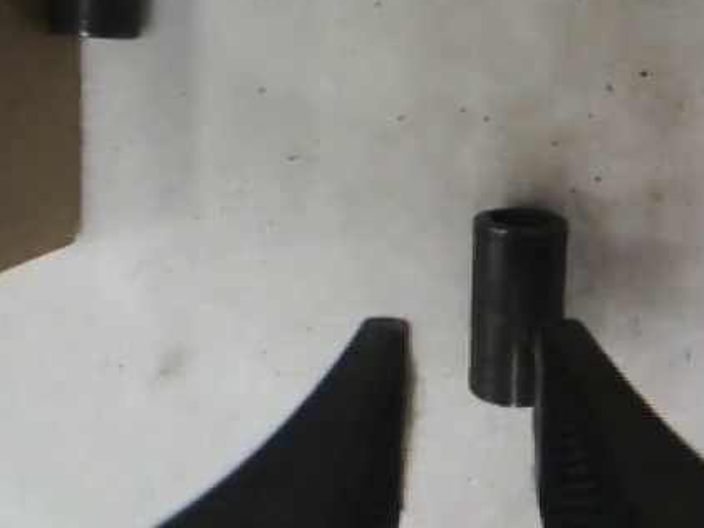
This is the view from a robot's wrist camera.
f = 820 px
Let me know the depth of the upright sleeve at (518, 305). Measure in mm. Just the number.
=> 153
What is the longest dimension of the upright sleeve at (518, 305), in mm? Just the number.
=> 37
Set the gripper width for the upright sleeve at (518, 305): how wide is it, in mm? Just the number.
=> 17
